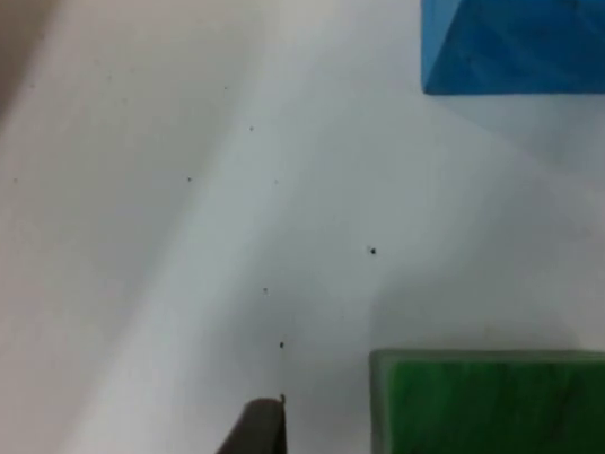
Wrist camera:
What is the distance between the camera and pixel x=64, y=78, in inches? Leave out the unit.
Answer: 6.7
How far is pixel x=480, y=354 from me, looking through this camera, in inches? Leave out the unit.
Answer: 6.0
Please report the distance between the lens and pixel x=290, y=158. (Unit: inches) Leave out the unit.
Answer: 6.5
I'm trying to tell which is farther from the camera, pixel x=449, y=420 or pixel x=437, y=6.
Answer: pixel x=437, y=6
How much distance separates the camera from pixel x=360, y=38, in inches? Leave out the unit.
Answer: 6.7
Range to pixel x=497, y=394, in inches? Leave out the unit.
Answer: 4.2
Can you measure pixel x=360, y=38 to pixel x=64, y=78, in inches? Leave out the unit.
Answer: 2.8
